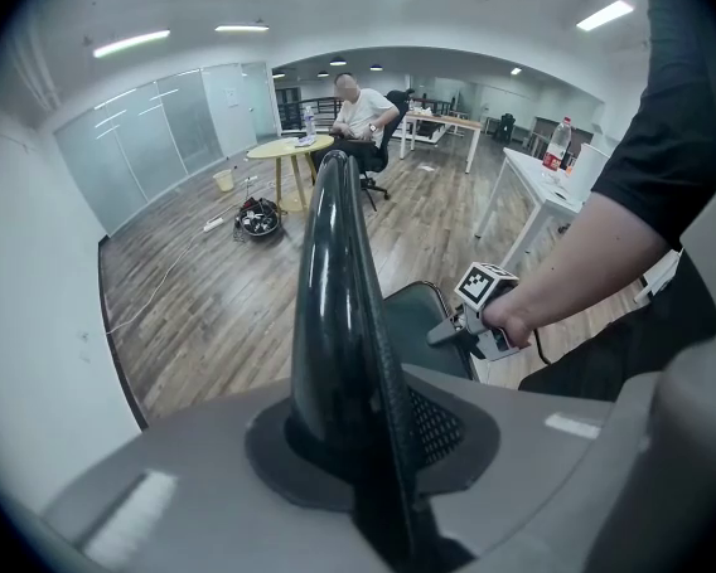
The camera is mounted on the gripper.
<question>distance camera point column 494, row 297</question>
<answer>approx. 0.9 feet</answer>
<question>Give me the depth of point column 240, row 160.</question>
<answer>approx. 10.3 feet</answer>
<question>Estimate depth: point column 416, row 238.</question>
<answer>approx. 4.8 feet</answer>
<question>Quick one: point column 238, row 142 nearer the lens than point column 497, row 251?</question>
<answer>no</answer>
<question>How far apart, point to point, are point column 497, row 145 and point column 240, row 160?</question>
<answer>approx. 23.9 feet</answer>
